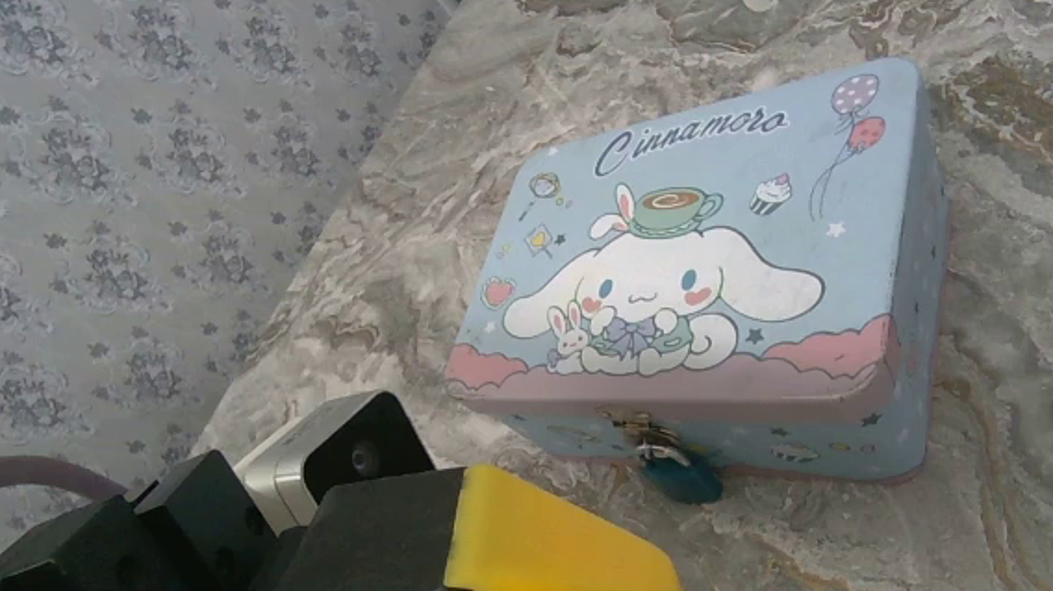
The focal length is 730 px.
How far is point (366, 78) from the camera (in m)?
0.682
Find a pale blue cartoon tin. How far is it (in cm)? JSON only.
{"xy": [720, 273], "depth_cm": 24.3}
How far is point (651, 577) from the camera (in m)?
0.115
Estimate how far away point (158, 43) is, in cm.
55.6
